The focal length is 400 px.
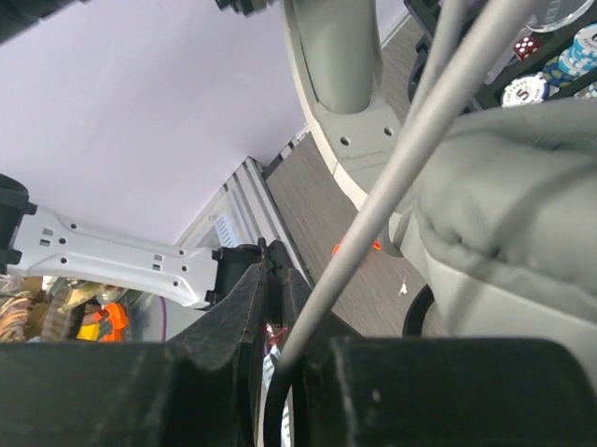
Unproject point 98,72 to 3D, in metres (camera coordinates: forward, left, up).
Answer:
(0.564, 0.287, 0.217)

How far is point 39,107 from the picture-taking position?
1.861ft

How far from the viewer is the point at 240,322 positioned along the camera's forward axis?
0.298 ft

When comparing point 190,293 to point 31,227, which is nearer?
point 31,227

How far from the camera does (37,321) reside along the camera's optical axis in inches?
115.02

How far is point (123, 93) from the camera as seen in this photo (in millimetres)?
598

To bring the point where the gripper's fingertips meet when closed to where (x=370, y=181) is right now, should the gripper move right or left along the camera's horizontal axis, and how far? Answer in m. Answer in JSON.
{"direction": "right", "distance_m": 0.036}

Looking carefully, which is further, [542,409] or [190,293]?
[190,293]

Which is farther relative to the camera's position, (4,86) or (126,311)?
(126,311)

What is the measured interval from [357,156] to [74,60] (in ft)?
1.80

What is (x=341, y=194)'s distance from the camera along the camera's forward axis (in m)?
0.57

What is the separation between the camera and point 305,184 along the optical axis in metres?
0.63

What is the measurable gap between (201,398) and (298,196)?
0.58m

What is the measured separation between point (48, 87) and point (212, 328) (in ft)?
2.01

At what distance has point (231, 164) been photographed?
0.76 metres

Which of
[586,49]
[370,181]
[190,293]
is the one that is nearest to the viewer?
[370,181]

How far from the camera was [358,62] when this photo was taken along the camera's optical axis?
160 mm

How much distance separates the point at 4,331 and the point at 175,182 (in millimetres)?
2988

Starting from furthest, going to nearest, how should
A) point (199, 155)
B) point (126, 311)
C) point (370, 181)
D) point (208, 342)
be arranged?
point (126, 311) > point (199, 155) > point (370, 181) > point (208, 342)

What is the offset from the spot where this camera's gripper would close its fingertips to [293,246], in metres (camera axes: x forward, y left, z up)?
(0.452, -0.001, -0.014)

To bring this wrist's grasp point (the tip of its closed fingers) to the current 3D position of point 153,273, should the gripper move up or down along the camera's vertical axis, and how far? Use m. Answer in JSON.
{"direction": "down", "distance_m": 0.032}

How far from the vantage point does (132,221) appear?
0.77 m

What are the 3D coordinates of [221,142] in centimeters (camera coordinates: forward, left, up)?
(72.0, 13.9, 14.6)

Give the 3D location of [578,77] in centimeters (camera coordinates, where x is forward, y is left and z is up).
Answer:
(34.8, -23.5, 12.3)

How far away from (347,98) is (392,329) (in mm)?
342

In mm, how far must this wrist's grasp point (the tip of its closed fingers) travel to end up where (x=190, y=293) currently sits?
303

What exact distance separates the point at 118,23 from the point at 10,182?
289 millimetres
